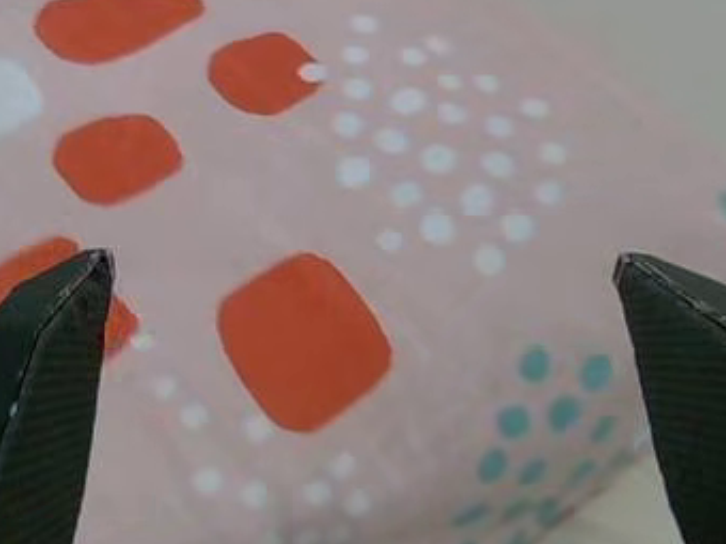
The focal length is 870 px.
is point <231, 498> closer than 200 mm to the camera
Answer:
nope
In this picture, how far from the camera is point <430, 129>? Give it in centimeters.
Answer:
~34.7 cm
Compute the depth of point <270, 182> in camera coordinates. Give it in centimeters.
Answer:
~31.5 cm
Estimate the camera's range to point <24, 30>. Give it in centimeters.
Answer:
~32.0 cm
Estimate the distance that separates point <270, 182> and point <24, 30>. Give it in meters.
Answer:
~0.115 m
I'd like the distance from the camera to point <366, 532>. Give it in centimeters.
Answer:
~28.1 cm
